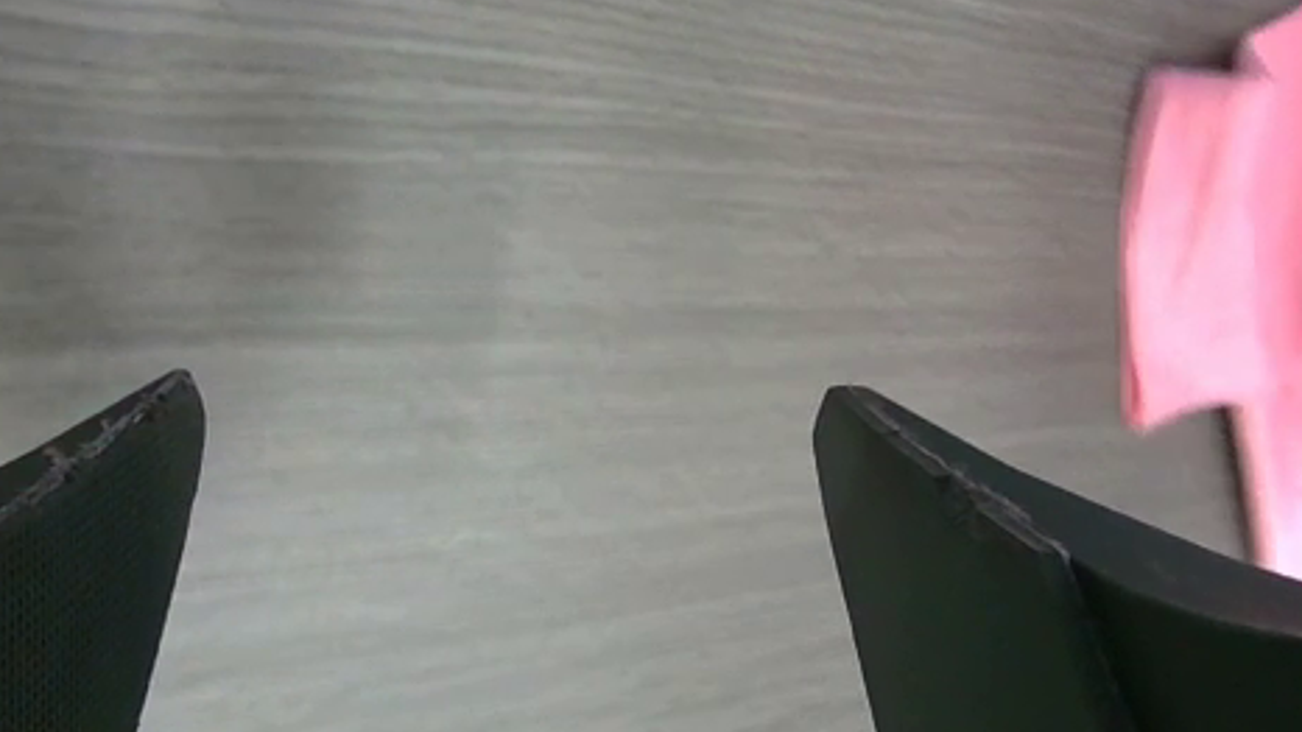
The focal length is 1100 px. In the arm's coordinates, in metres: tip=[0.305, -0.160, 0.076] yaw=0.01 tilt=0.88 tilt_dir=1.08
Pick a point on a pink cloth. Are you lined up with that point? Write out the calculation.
Pink cloth: at (1281, 171)
Where the gripper would land if lowered vertically: (345, 331)
Gap right in the picture ≈ 0.321 m
Gap up in the picture ≈ 0.024 m
Picture right, in the arm's axes = (cos(yaw), sin(yaw)) = (cos(0.01), sin(0.01)) = (1.000, 0.010)
Picture up, in the arm's axes = (-sin(yaw), cos(yaw)) = (-0.010, 1.000)
Move = gap right × picture right + gap up × picture up = 0.321 × (1.000, 0.010) + 0.024 × (-0.010, 1.000) = (0.321, 0.027) m
Target = tip + move = (0.305, -0.160) + (0.321, 0.027) = (0.626, -0.133) m
Distance to move = √(0.321² + 0.027²) = 0.322 m
Lined up (within 0.02 m)? 0.322 ≥ 0.02, so no
